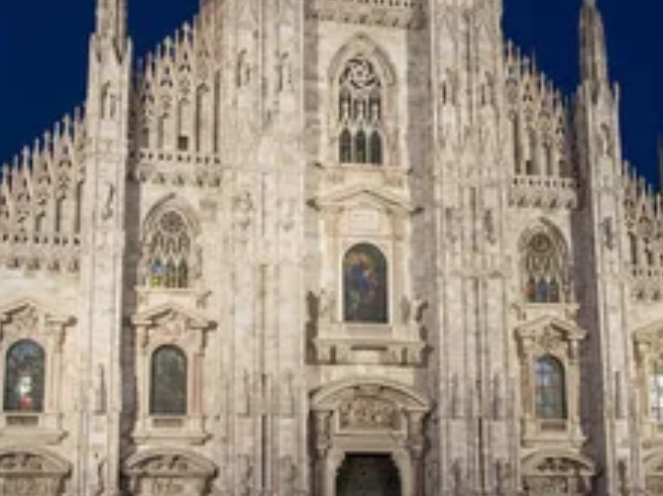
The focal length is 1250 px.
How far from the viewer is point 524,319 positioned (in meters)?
43.3

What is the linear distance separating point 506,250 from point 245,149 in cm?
947

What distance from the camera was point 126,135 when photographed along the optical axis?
41.1m

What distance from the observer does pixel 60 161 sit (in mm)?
41385

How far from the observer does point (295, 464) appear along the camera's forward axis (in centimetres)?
3903

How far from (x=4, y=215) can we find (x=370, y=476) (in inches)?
575

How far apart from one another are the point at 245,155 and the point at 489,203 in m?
8.37

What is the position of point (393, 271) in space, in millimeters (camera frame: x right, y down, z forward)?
(2151, 818, 42985)

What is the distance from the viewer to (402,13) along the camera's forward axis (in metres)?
45.4

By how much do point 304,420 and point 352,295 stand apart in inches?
201

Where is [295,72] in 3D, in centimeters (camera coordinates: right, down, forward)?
(-118, -588, 4249)

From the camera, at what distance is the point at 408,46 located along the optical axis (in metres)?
45.3

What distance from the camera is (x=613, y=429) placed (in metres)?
41.8

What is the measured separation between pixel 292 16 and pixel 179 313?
35.7 feet

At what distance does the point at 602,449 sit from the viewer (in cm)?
4215

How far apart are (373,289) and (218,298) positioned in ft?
17.9

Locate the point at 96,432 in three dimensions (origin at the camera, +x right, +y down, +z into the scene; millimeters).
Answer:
(-7073, 5565, 37928)

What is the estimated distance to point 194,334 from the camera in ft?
134
